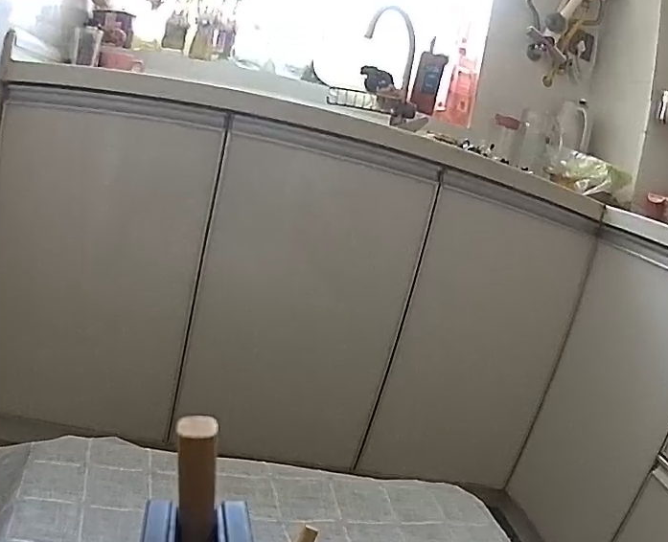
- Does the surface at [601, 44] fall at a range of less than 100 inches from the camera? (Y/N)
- Y
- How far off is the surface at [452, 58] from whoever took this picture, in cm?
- 163.0 centimeters
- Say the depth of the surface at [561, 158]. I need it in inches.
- 57.2 inches
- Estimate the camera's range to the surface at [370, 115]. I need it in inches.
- 55.6 inches
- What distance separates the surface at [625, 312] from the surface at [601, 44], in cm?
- 99.5 centimeters
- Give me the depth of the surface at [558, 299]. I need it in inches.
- 47.1 inches
